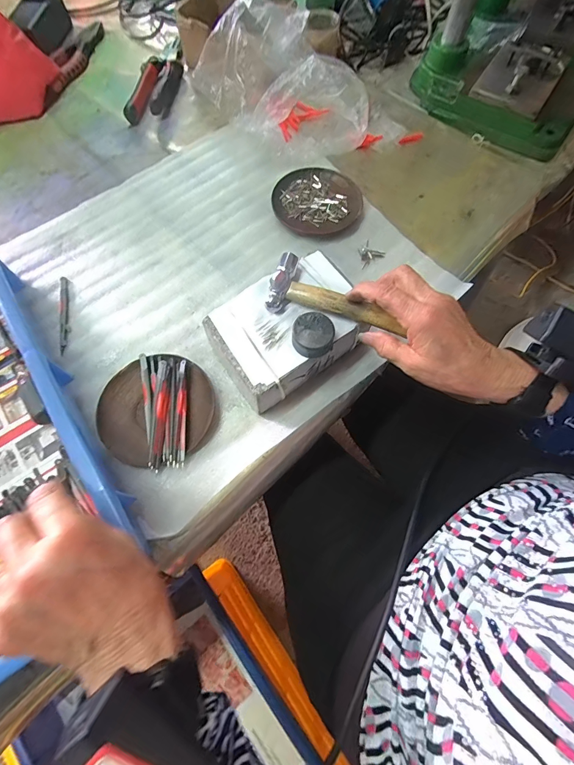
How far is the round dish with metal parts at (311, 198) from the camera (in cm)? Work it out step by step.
Opposite edges: (271, 202), (363, 202)
True span across the line of sight ≈ 12.2 cm
Apparent span = 363 - 271 = 92 px
Focal length ≈ 350 px
Depth = focal length * true span / apparent span = 350 * 12.2 / 92 = 46.4 cm
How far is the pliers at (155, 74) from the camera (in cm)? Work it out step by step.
Opposite edges: (178, 39), (130, 125)
True span across the line of sight ≈ 15.9 cm
Apparent span = sqrt((178 - 130)^2 + (125 - 39)^2) = 98 px
Depth = focal length * true span / apparent span = 350 * 15.9 / 98 = 56.8 cm
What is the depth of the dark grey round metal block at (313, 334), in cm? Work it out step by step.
Opposite edges: (313, 311), (313, 358)
True span across the line of sight ≈ 4.3 cm
Apparent span = 358 - 311 = 47 px
Depth = focal length * true span / apparent span = 350 * 4.3 / 47 = 32.0 cm
